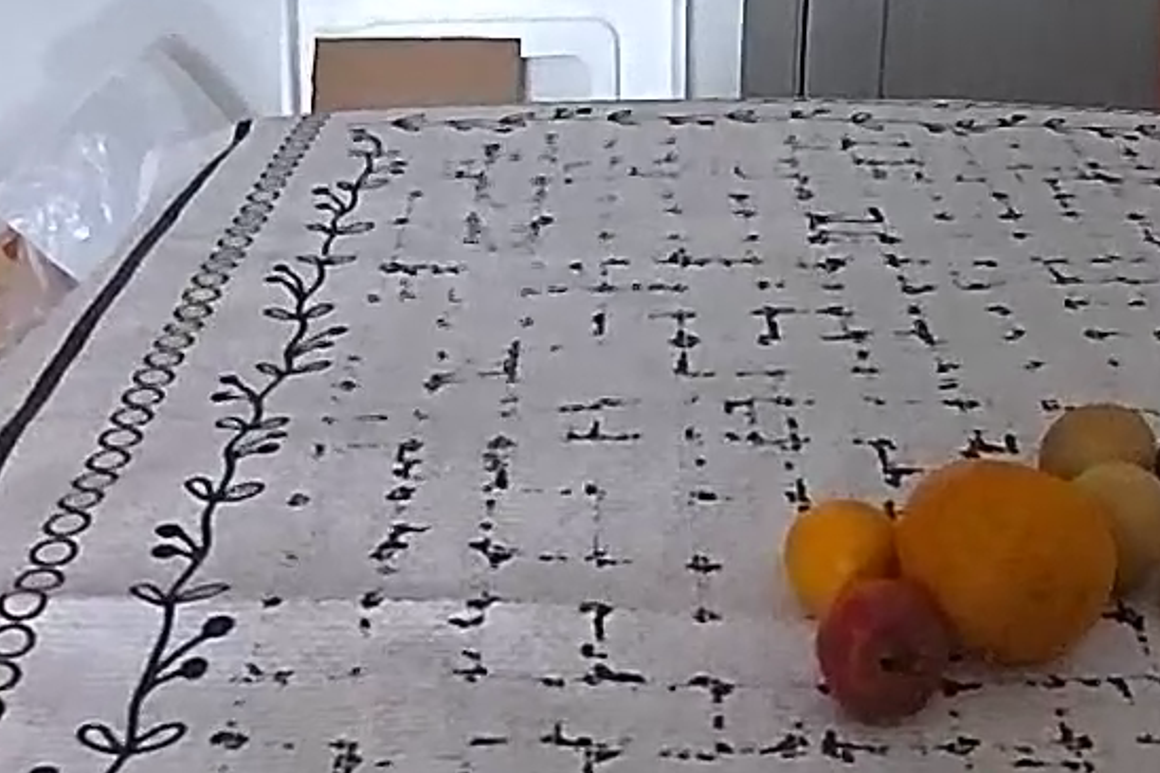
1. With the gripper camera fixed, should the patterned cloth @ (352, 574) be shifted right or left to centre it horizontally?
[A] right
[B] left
A
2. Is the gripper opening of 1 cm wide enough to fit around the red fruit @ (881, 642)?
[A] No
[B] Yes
A
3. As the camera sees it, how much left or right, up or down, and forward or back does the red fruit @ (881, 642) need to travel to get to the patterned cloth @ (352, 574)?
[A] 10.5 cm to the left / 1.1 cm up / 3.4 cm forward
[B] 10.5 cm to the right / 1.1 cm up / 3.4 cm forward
A
